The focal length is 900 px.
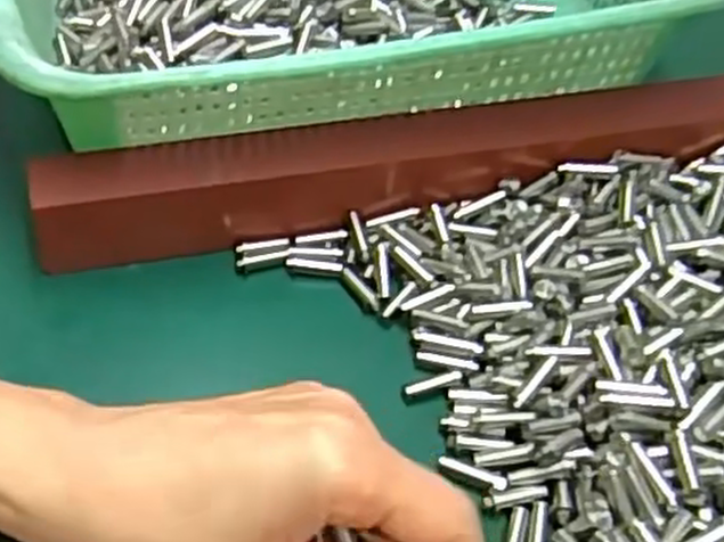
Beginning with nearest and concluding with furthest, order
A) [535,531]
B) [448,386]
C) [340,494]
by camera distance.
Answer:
[340,494], [535,531], [448,386]

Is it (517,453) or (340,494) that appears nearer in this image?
(340,494)

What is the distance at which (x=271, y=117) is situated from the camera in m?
0.342

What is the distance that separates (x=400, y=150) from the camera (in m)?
0.346

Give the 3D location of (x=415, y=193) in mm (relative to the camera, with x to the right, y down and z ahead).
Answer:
(20, -31, 369)

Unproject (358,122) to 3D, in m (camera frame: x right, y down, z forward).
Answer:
(-0.003, -0.058, 0.357)

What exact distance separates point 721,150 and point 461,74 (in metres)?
0.115

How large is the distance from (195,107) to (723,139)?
21.5cm

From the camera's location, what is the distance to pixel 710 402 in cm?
30.1

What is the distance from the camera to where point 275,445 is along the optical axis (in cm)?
21.6

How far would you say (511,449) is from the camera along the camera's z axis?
29.9cm

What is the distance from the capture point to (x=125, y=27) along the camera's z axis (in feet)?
1.261

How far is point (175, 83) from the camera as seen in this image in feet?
0.965

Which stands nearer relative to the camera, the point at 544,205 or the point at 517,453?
the point at 517,453

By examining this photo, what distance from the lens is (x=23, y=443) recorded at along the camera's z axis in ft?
0.726

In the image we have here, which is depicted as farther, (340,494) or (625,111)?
(625,111)

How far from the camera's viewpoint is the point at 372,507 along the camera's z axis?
21.7cm

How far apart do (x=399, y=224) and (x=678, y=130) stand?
118 mm

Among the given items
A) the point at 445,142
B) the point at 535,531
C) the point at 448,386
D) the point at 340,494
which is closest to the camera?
the point at 340,494

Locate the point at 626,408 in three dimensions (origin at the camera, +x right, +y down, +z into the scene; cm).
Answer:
(8.1, 4.4, 29.7)

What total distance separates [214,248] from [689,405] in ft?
0.575

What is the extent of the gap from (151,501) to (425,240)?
6.91 inches

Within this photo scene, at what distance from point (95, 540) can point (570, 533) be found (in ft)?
0.472
